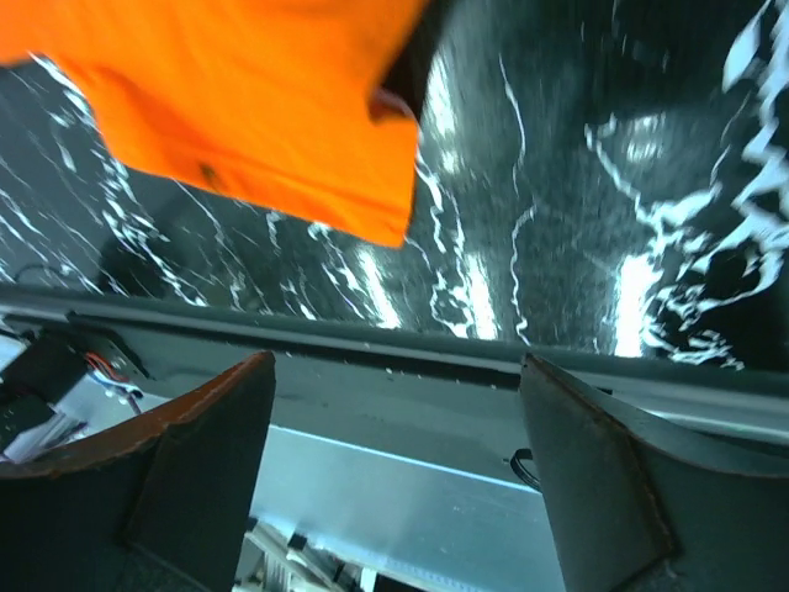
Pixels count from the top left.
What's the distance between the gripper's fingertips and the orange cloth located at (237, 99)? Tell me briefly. 5.8 inches from the fingertips.
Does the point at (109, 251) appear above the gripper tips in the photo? Yes.
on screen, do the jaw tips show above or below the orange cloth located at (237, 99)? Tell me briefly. In the photo, the jaw tips are below the orange cloth located at (237, 99).
